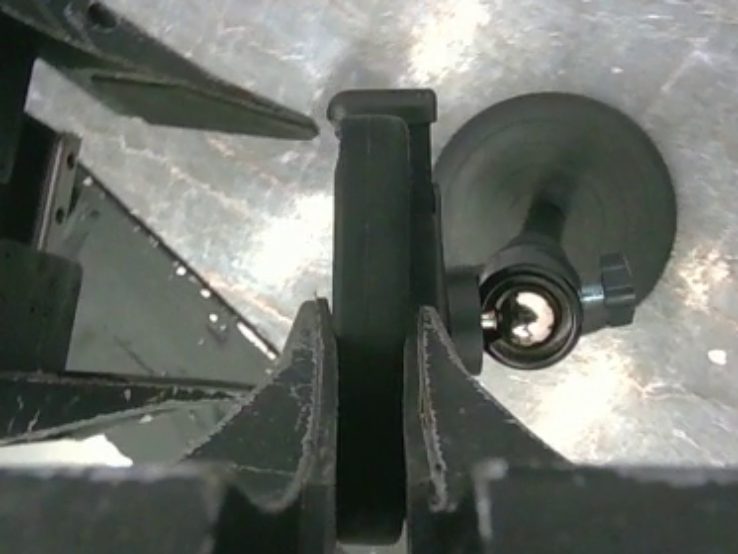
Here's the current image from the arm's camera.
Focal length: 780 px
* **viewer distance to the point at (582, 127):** 332mm
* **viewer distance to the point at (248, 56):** 391mm
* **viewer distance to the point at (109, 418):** 224mm
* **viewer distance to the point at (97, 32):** 222mm
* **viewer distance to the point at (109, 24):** 224mm
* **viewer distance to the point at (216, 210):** 414mm
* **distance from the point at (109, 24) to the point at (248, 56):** 171mm
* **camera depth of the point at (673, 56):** 326mm
